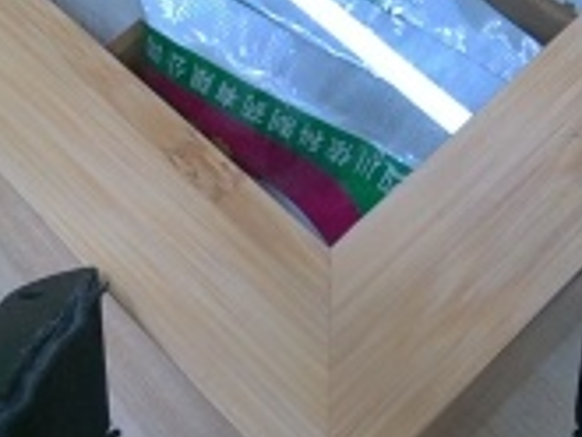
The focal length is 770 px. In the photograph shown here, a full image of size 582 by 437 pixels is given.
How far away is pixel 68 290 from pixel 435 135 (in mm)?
63

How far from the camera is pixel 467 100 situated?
0.12 metres

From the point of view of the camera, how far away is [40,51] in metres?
0.12

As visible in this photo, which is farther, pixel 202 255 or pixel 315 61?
pixel 315 61

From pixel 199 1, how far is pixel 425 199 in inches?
2.16

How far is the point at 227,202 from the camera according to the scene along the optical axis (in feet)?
0.33

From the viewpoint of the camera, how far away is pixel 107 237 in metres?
0.10

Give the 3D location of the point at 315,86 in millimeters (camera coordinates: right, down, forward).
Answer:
(4, -21, 127)

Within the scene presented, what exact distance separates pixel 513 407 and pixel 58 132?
11.5 cm

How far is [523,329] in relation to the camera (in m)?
0.09

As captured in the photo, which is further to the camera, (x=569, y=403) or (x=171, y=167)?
(x=569, y=403)

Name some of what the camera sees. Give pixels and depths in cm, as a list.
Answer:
- tea box (329, 350): 9.1 cm

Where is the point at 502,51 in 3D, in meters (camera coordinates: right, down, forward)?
(0.034, -0.027, 0.127)

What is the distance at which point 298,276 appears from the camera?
9.5 centimetres

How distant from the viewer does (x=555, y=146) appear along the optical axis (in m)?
0.10

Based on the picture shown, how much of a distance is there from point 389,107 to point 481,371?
0.171ft

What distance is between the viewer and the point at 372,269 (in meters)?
0.09

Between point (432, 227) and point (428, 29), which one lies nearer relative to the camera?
point (432, 227)
